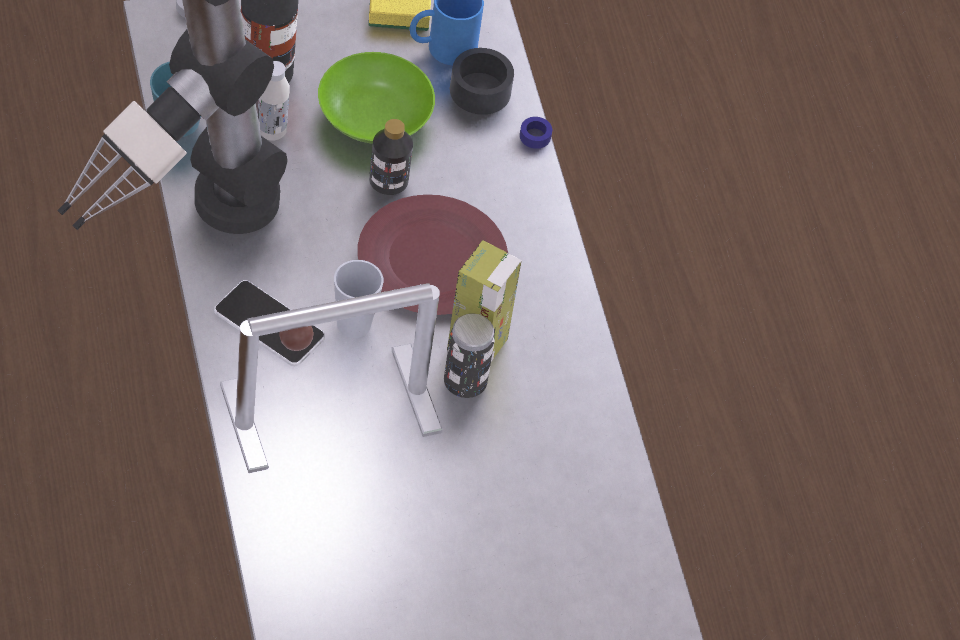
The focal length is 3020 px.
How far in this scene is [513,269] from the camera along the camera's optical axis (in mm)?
4355

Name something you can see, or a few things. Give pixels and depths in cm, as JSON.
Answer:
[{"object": "bowl", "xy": [375, 94], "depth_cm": 477.8}, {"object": "mug", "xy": [451, 28], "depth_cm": 476.7}]

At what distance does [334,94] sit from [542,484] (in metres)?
0.772

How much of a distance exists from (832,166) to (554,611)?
6.391 feet

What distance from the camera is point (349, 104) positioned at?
15.619ft

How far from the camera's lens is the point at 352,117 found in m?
4.746

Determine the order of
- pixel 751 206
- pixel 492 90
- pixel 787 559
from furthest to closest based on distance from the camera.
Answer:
pixel 751 206
pixel 787 559
pixel 492 90

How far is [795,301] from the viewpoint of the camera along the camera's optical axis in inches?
226.54

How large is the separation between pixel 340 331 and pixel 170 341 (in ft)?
3.675

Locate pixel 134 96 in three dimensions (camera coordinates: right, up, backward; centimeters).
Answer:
(-67.4, 43.6, -589.8)

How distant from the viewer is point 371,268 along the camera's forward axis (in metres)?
4.446

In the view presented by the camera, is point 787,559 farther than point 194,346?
Yes

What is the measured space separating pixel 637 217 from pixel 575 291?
127.0 centimetres

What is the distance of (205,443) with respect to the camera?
5433 millimetres

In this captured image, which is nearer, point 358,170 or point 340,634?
point 340,634

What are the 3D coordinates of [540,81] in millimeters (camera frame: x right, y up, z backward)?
(120, 475, -6022)

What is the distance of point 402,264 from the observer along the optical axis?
4.583 metres

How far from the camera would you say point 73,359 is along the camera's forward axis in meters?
5.514
